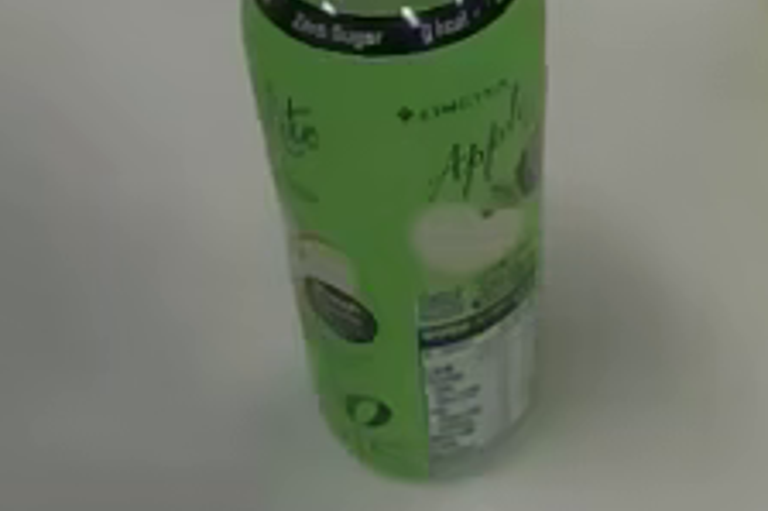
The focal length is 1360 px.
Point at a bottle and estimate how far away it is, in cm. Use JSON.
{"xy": [392, 49], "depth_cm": 25.3}
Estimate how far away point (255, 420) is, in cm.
39.0
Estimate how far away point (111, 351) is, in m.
0.407
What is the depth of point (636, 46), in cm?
48.3
